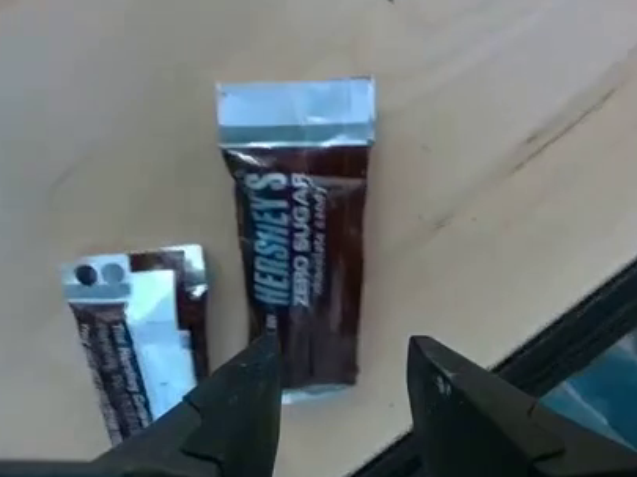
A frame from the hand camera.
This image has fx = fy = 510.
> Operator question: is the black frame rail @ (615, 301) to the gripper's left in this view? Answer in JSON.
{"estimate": false}
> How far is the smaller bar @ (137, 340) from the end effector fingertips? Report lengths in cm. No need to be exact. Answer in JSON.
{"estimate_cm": 5}
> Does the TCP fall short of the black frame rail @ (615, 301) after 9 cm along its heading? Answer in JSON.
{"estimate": false}
